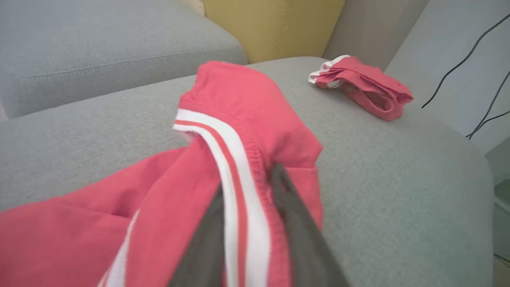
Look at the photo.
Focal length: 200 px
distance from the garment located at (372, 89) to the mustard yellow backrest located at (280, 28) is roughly 37.2 cm
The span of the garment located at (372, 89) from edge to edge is 6.3 cm.
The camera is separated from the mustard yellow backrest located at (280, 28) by 55.0 cm.
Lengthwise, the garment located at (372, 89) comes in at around 14.6 cm.
